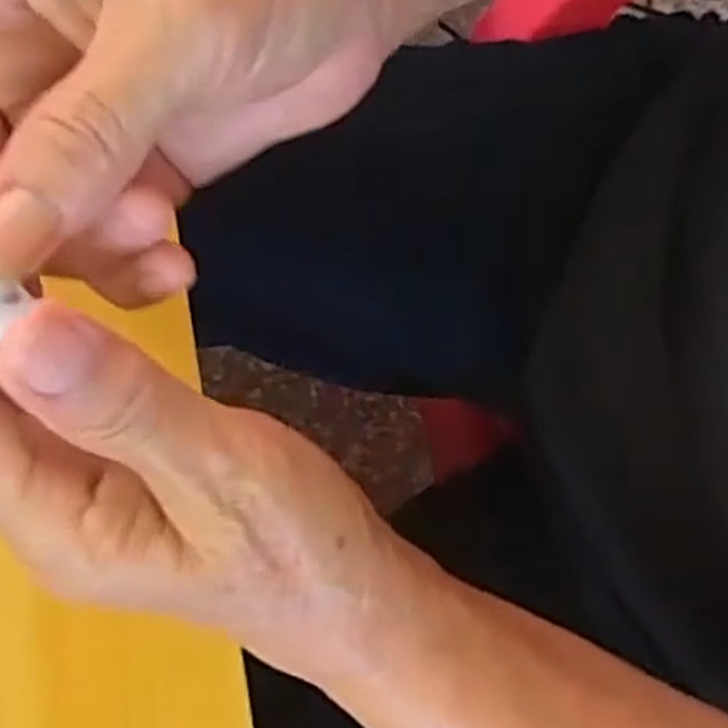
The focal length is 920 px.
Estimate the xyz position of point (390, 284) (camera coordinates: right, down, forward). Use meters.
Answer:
(0.011, -0.038, 0.434)

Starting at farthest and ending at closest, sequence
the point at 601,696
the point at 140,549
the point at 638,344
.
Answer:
the point at 638,344
the point at 601,696
the point at 140,549

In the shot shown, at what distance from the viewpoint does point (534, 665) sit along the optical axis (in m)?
0.256

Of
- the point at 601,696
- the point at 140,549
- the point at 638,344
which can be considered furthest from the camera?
the point at 638,344

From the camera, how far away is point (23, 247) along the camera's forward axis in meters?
0.177

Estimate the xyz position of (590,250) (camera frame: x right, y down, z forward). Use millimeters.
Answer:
(96, -50, 418)

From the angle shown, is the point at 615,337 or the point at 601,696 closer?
the point at 601,696

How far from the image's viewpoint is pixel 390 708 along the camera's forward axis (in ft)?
0.763

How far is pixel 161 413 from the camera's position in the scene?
18.2 centimetres

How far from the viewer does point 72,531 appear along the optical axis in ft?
0.618

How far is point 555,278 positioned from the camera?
43.4 centimetres

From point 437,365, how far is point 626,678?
0.655 feet

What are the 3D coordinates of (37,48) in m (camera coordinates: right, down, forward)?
(-0.073, -0.071, 0.197)

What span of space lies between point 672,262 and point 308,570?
9.23 inches

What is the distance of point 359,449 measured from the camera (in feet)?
2.746

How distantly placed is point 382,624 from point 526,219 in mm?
247

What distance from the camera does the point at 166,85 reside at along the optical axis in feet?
0.587

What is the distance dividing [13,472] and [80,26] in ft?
0.315

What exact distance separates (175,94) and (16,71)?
0.045 meters

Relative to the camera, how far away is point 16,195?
17.5 centimetres

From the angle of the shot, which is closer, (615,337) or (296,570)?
(296,570)
